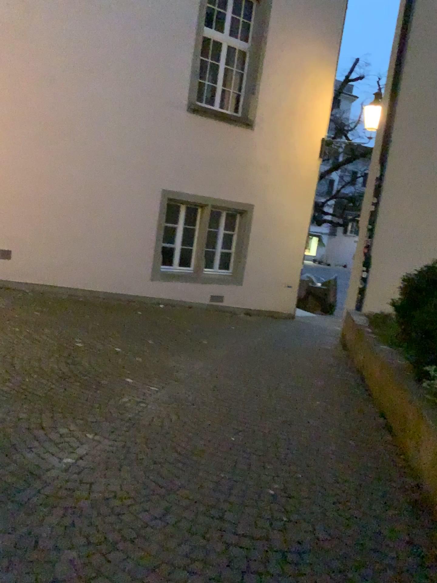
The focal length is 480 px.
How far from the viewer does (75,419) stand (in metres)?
3.49

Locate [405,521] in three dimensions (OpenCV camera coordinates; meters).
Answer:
(1.03, 1.29, 2.64)

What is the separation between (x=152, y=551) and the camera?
218cm

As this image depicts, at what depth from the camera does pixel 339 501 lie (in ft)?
9.15

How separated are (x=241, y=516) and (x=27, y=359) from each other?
2.72 metres

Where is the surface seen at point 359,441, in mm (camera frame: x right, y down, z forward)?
(1098, 1211, 3738)

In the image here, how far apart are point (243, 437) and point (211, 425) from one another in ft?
0.96

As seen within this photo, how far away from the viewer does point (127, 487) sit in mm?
2680

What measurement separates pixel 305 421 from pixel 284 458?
80 centimetres

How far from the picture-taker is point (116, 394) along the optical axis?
4.12 metres

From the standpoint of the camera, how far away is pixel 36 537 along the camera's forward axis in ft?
7.14

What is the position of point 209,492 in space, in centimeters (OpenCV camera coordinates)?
(-5, 117, 272)

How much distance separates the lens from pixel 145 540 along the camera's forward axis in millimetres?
2250

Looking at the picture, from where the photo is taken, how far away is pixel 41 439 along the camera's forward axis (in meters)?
3.09

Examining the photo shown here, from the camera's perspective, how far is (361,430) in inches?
157
